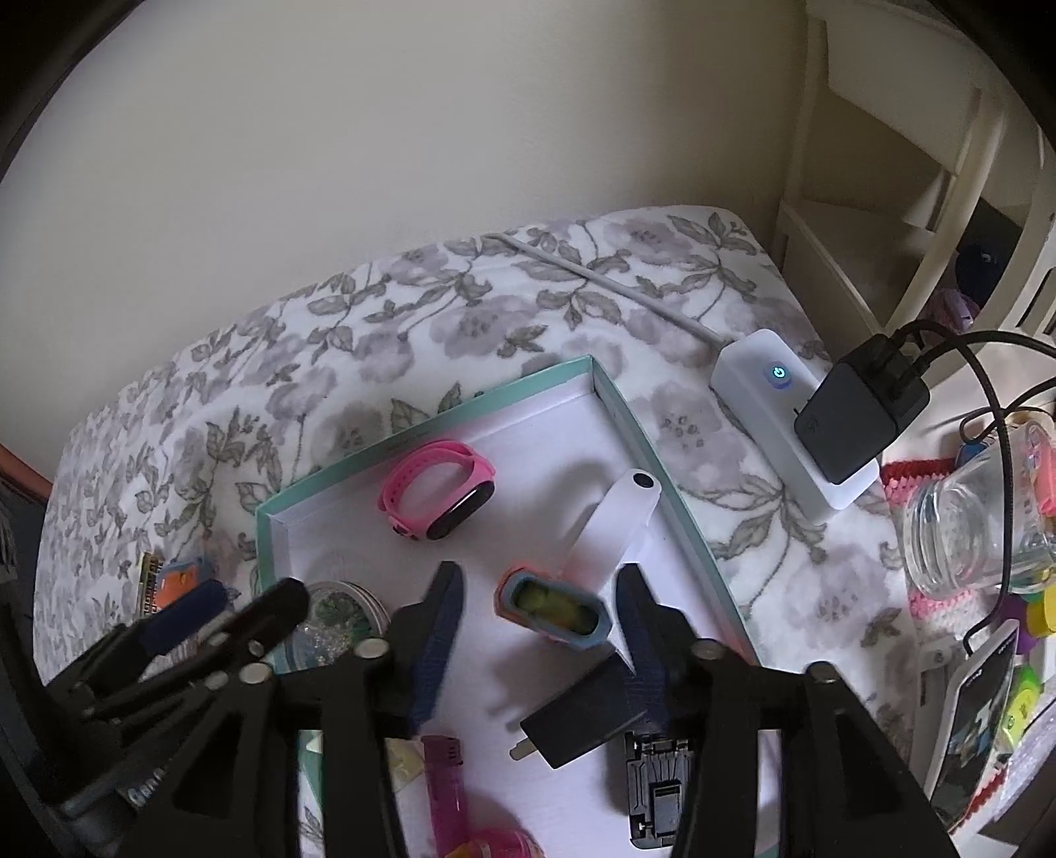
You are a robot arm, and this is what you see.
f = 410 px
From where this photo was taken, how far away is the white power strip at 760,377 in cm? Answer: approximately 20 centimetres
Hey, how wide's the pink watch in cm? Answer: approximately 6 centimetres
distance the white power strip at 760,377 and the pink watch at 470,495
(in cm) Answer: approximately 17 centimetres
